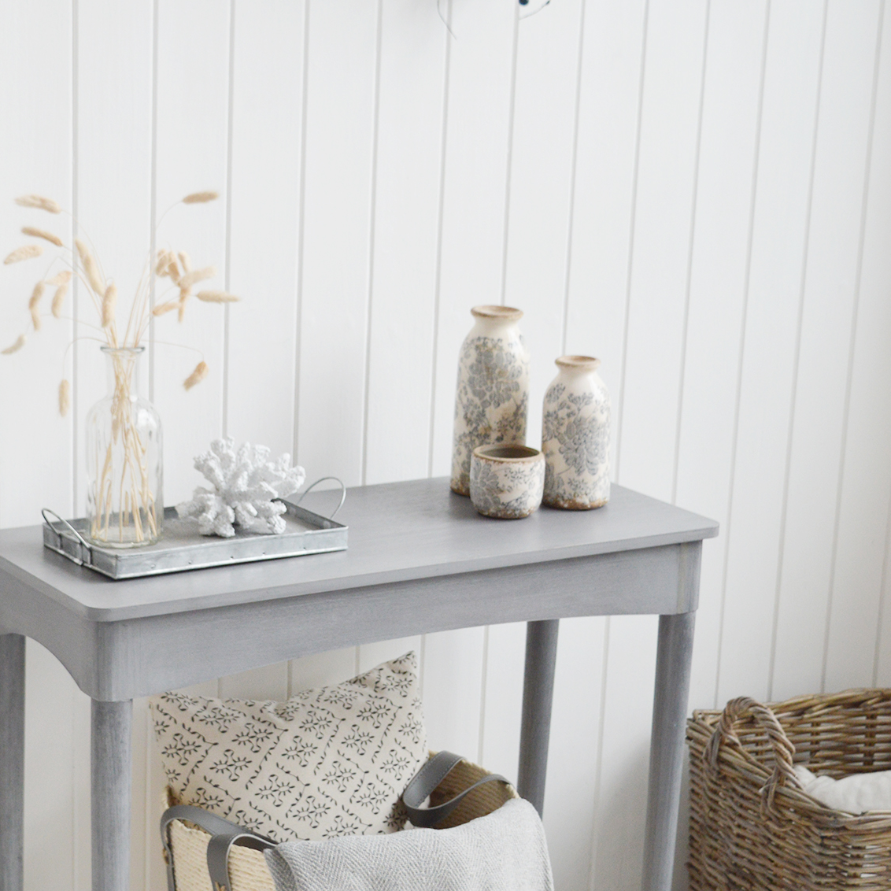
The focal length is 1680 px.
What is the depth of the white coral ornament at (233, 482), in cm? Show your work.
Edge pixels: (176, 508), (285, 508)
Actual span ~ 12.0 cm
Apparent span = 285 - 176 = 109 px
Distance from the camera = focal length * actual span / apparent span = 1680 * 12.0 / 109 = 185.0 cm
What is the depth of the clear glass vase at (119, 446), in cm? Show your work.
Edge pixels: (123, 348), (126, 546)
Actual span ~ 21.5 cm
Apparent span = sqrt((126 - 123)**2 + (546 - 348)**2) = 198 px
Distance from the camera = focal length * actual span / apparent span = 1680 * 21.5 / 198 = 182.4 cm
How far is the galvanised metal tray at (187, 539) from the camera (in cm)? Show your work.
Edge pixels: (44, 545), (347, 535)
Actual span ~ 32.8 cm
Apparent span = sqrt((347 - 44)**2 + (545 - 535)**2) = 303 px
Distance from the camera = focal length * actual span / apparent span = 1680 * 32.8 / 303 = 181.9 cm
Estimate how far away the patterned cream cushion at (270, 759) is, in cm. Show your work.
Edge pixels: (166, 778), (425, 734)
Actual span ~ 32.0 cm
Apparent span = sqrt((425 - 166)**2 + (778 - 734)**2) = 263 px
Distance from the camera = focal length * actual span / apparent span = 1680 * 32.0 / 263 = 204.4 cm
